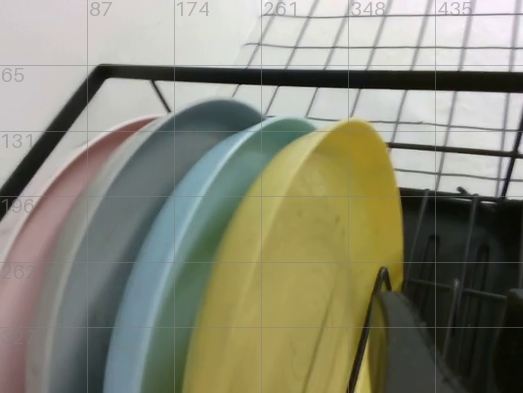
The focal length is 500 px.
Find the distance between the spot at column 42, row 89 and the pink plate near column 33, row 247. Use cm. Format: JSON {"answer_cm": 17.5}
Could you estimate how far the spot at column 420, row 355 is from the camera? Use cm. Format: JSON {"answer_cm": 8.5}
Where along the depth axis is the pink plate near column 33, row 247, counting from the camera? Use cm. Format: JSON {"answer_cm": 15.7}
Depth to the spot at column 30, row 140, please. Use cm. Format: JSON {"answer_cm": 29.3}
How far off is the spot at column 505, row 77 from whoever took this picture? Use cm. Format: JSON {"answer_cm": 23.6}
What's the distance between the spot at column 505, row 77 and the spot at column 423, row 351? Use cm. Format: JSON {"answer_cm": 19.2}
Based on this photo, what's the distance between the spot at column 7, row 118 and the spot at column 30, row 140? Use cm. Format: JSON {"answer_cm": 1.8}
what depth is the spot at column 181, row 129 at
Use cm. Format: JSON {"answer_cm": 16.8}
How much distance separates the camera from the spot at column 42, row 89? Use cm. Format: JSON {"answer_cm": 29.9}
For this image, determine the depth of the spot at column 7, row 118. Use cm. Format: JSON {"answer_cm": 28.0}
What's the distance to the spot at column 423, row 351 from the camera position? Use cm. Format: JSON {"answer_cm": 8.6}
